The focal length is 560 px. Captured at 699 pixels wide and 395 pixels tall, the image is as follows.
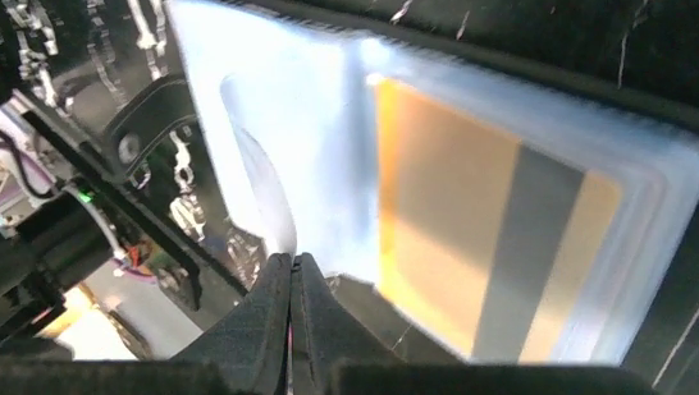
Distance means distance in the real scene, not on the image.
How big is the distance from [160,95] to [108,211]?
207 millimetres

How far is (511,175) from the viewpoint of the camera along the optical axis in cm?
11.8

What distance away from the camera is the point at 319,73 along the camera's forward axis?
141 mm

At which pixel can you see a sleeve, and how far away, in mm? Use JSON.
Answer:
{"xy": [446, 211], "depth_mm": 139}

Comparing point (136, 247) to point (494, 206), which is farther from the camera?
point (136, 247)

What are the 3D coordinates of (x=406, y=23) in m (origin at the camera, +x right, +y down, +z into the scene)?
(0.012, -0.038, 0.122)

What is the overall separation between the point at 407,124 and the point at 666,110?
0.168 feet

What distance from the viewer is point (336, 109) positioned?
0.144m

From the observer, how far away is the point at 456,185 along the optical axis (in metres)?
0.131

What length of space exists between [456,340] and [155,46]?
14.9 cm

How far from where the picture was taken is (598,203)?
10.9cm

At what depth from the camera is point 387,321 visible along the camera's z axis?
216mm

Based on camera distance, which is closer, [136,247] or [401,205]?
[401,205]

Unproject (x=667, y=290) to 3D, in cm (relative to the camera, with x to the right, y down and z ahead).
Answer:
(6.4, 1.9, 11.9)

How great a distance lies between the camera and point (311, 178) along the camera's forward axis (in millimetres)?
167

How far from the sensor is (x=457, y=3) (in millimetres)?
111

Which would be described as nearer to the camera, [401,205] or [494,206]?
[494,206]

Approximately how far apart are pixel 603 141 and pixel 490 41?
2.8cm
